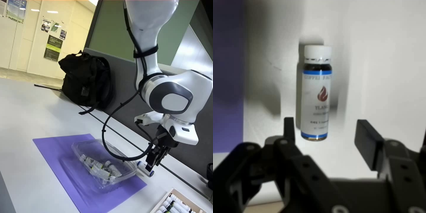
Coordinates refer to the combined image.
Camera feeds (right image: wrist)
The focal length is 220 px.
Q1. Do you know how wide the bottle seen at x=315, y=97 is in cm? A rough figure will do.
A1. Approximately 2 cm

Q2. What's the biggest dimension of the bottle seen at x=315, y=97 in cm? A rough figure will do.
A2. Approximately 8 cm

